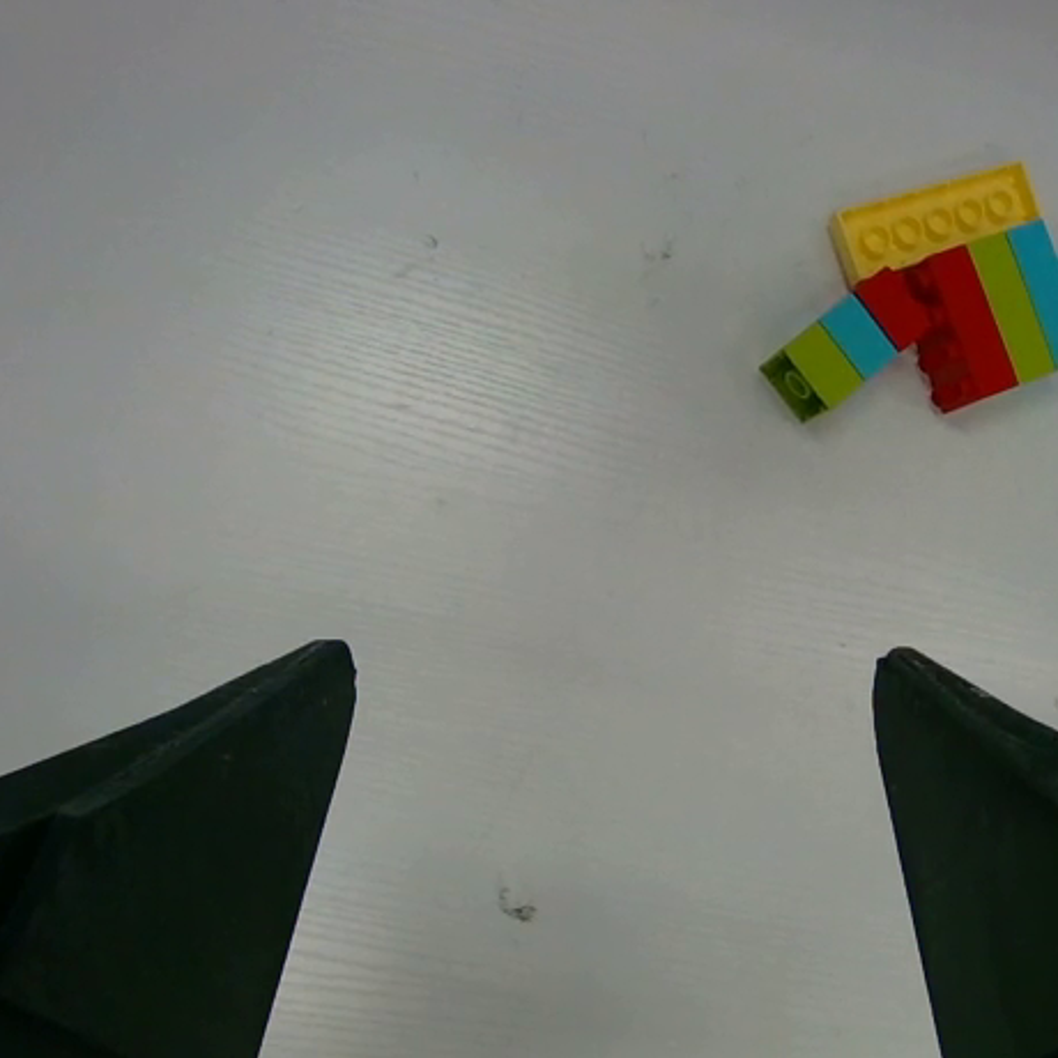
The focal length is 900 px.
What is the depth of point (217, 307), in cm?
34.2
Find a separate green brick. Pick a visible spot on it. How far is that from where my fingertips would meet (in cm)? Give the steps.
Where the fingertips would meet: at (605, 664), depth ≈ 14.9 cm
Separate green brick: at (994, 258), depth ≈ 36.8 cm
Ahead = object depth − fingertip depth = 36.8 − 14.9 = 21.9 cm
Right of the fingertips ≈ 15.2 cm
Down from the fingertips ≈ -14.2 cm
Total distance = √(ahead² + right² + down²) = √(21.9² + 15.2² + (-14.2)²) = 30.2 cm
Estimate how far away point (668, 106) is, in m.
0.381
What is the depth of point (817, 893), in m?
0.372
